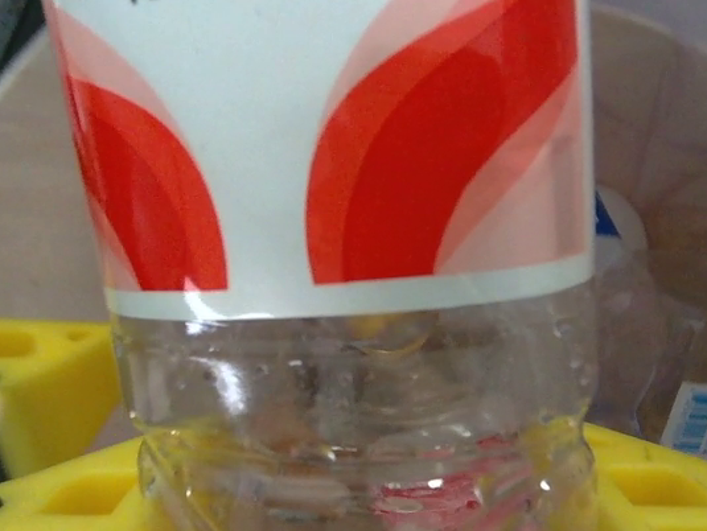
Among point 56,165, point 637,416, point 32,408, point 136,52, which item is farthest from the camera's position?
point 56,165

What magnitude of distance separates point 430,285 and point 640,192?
190 millimetres

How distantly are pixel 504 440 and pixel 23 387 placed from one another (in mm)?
89

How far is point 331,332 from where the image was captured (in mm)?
64

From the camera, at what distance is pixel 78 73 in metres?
0.06

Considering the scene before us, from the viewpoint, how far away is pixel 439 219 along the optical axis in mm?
59

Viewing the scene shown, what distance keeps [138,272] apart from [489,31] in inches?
2.03

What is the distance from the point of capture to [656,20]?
140 millimetres

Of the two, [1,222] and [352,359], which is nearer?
[352,359]

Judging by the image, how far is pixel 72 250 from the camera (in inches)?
7.28

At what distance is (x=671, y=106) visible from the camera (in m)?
0.16

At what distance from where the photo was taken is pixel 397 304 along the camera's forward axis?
0.200 feet

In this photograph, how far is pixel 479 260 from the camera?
6.1 cm

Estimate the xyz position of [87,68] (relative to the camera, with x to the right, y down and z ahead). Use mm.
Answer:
(-31, -23, 61)

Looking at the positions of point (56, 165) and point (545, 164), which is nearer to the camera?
point (545, 164)

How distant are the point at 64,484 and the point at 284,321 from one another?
39 mm

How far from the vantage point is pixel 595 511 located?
0.06 metres

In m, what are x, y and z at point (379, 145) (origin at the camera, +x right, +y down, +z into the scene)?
(0.003, -0.013, 0.056)

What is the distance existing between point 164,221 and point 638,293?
135 mm

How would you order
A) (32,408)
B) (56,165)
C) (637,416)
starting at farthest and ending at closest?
(56,165), (637,416), (32,408)

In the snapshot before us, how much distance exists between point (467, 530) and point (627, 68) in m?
0.16

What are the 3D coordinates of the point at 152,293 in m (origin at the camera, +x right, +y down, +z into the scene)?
(-0.026, 0.004, 0.067)
